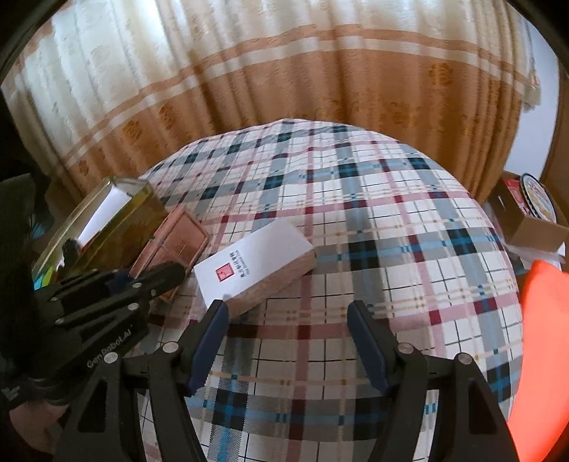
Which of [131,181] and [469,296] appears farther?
[131,181]

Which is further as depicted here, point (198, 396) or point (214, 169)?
point (214, 169)

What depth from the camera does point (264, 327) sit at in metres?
0.131

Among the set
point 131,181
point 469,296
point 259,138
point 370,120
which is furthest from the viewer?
point 370,120

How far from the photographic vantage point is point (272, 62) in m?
0.390

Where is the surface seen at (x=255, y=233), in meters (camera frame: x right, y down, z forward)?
(-0.020, 0.002, 0.152)

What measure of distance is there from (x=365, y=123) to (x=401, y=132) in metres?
0.136

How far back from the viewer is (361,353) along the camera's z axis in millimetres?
83

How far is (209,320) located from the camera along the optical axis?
0.091m

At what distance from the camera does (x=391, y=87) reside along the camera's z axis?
0.437 metres

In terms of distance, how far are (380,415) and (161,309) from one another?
17.7cm

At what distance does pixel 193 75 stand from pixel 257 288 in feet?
1.870

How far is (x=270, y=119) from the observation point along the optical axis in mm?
500

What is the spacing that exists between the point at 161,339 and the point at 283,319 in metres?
0.099

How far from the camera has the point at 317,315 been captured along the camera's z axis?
129 millimetres

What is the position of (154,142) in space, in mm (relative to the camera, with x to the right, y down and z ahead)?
(-459, -322, 637)

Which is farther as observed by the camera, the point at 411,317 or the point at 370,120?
the point at 370,120

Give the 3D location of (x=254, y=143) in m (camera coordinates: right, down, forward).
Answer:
(-0.045, -0.134, 0.316)

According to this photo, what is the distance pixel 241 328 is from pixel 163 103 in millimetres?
639

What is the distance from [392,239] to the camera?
150 mm

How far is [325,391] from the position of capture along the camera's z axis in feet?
0.309

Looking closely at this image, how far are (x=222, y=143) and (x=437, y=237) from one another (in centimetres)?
33.7

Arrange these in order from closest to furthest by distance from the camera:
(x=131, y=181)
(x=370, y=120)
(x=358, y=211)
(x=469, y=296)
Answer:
(x=469, y=296) → (x=358, y=211) → (x=131, y=181) → (x=370, y=120)
